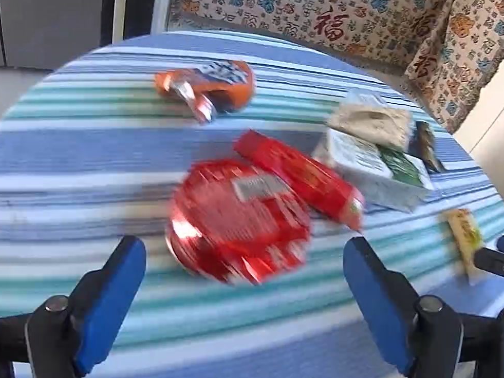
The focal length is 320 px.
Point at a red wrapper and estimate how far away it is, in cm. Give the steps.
Position in the image: (298, 178)
Opposite edges: (246, 133), (362, 219)
Apparent span = √((362 - 246)² + (219 - 133)²) = 144 px
Actual span ≈ 12.3 cm
Distance = focal length · actual span / apparent span = 320 · 12.3 / 144 = 27.3 cm
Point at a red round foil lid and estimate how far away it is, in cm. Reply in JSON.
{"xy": [236, 227], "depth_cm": 17.5}
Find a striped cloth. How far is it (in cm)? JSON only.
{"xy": [54, 188], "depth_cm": 20.6}
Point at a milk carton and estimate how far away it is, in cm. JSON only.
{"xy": [377, 168], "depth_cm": 26.7}
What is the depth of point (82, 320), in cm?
6.5
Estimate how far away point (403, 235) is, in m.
0.270
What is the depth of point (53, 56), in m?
0.943
